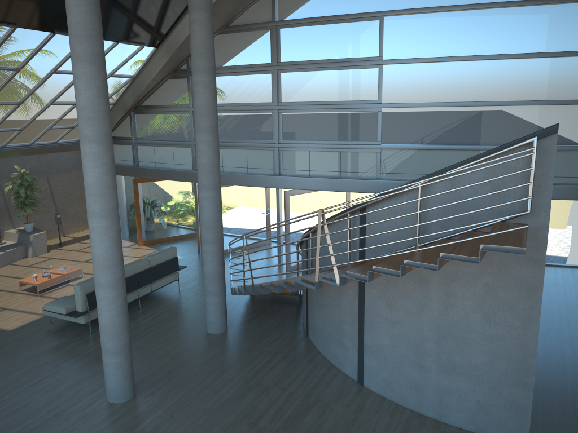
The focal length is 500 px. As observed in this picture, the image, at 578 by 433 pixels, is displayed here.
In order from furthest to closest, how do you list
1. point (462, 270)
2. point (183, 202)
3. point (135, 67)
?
point (183, 202)
point (135, 67)
point (462, 270)

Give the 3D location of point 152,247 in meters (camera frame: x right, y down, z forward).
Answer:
(-3.91, 0.88, 14.37)

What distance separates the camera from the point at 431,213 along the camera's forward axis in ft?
19.0

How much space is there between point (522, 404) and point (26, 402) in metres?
6.30

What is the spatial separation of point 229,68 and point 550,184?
876cm

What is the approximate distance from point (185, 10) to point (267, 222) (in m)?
6.14

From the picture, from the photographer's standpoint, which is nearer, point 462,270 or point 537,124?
point 462,270

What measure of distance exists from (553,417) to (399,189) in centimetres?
347

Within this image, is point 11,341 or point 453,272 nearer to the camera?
point 453,272

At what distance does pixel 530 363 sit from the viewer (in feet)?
18.1

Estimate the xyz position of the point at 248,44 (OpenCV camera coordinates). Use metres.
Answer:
(-0.96, -4.05, 11.79)

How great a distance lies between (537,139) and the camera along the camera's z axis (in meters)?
4.96

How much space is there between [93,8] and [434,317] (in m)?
5.37

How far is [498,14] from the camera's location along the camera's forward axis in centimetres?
971

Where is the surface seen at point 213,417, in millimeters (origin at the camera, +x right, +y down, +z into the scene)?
(-966, 2560, 6367)

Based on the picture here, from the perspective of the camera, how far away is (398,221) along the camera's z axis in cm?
612

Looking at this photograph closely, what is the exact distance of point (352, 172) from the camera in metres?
11.3

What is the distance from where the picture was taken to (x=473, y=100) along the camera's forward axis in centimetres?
1015

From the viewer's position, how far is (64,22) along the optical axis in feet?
28.8

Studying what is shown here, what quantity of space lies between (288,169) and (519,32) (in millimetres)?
5580

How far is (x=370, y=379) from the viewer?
689 cm

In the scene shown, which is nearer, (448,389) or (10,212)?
(448,389)

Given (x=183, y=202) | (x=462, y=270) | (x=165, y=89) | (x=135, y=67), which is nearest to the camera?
(x=462, y=270)
